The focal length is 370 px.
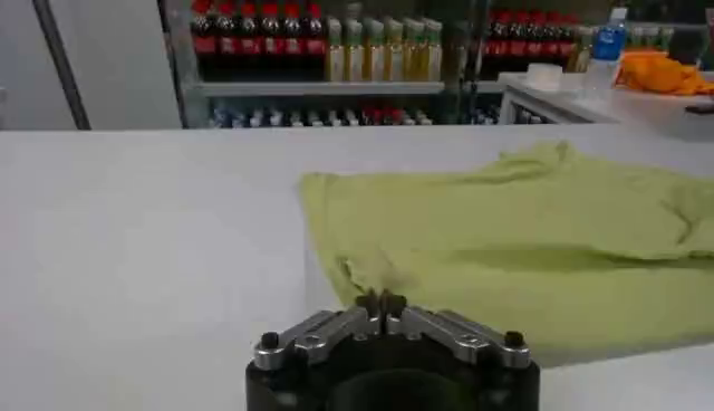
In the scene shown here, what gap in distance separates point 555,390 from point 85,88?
2.13 m

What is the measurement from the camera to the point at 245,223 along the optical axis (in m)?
0.38

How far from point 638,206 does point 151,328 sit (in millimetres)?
506

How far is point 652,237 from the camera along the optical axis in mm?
366

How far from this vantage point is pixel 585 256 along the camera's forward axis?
32.7 cm

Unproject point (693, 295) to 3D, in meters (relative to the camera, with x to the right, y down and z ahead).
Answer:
(0.270, 0.069, 0.295)

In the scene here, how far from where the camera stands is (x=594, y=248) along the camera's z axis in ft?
1.08

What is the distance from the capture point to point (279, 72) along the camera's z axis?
4.241 ft

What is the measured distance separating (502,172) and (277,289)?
1.088ft

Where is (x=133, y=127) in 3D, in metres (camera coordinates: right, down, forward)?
(-1.106, -0.404, 1.798)

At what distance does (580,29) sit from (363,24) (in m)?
0.85

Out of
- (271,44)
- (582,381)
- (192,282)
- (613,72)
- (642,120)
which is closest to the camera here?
(582,381)

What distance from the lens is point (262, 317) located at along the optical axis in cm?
26.9

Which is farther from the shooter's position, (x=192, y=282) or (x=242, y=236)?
(x=242, y=236)

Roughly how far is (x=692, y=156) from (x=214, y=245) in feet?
2.38

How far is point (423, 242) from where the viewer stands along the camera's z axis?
34.8cm

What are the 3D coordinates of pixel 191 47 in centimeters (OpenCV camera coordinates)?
(-55.3, -53.8, 121.1)

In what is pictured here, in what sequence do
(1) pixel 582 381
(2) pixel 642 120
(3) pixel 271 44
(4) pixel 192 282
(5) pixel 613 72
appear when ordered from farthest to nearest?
1. (3) pixel 271 44
2. (5) pixel 613 72
3. (2) pixel 642 120
4. (4) pixel 192 282
5. (1) pixel 582 381

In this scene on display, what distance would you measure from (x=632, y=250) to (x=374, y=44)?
3.757ft

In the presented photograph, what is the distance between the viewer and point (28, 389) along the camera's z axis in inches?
8.50

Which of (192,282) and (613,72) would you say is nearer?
(192,282)

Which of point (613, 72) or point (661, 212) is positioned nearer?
point (661, 212)

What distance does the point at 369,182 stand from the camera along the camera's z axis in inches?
17.52
